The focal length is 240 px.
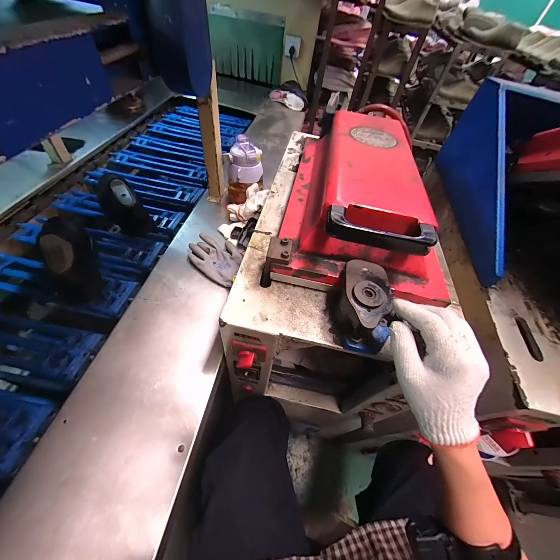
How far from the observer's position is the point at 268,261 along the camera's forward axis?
37.9 centimetres

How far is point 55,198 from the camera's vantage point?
73.4cm

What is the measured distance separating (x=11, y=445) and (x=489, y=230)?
0.919 meters

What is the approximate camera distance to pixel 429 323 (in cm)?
26.4

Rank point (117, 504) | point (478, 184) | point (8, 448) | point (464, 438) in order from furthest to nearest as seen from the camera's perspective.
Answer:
1. point (478, 184)
2. point (8, 448)
3. point (117, 504)
4. point (464, 438)

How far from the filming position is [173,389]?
17.21 inches

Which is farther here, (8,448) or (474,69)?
(474,69)

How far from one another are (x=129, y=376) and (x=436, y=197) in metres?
0.908

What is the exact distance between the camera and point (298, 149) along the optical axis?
29.16 inches

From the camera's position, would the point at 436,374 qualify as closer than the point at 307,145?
Yes

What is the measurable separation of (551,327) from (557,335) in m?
0.016

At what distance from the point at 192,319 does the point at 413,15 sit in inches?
76.65

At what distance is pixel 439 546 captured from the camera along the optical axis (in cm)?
27.0

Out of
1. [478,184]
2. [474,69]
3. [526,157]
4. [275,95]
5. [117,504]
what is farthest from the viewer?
[474,69]

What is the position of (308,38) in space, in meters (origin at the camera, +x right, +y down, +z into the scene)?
(0.164, -1.380, 1.389)

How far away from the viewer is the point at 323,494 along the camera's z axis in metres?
0.943

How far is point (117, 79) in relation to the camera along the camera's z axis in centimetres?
35.8

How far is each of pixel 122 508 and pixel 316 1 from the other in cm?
203.5

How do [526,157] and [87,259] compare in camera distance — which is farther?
[526,157]

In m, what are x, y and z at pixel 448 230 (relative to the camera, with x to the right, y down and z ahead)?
(0.431, -0.126, 0.622)

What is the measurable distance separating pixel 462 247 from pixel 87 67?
720mm

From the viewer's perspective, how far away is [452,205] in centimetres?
64.1

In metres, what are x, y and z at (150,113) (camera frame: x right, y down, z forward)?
(-0.614, -0.787, 1.149)
